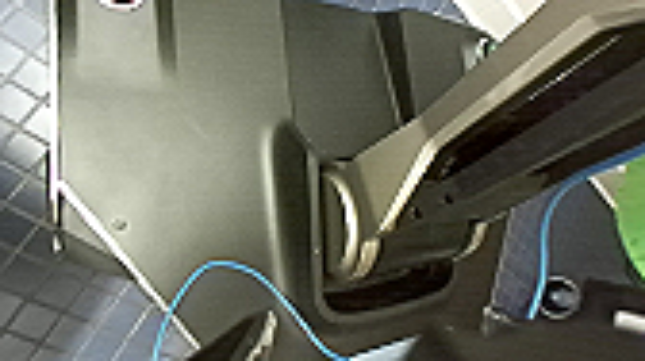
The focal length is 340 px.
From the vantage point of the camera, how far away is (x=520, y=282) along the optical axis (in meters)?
1.131

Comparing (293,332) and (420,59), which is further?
(420,59)

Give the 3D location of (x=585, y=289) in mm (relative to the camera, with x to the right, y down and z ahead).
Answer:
(807, 300, 1028)

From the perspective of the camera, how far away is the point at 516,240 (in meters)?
1.116

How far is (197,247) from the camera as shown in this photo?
32.8 centimetres

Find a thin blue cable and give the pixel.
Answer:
[220,263]

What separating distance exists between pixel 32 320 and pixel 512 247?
121.2 cm

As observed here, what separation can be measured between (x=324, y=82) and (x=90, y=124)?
11.03 inches

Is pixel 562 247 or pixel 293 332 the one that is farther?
pixel 562 247

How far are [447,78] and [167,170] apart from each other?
425 millimetres

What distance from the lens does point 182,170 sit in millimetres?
330

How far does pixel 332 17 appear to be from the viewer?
0.502 meters

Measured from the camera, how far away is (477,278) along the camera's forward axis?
503 mm

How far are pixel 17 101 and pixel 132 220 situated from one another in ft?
1.297

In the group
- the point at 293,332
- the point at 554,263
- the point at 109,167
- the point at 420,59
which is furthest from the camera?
the point at 554,263

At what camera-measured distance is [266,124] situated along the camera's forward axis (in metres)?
0.375

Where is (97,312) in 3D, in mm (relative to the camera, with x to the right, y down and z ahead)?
(-363, 203, 566)

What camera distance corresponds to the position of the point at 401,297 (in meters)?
0.422
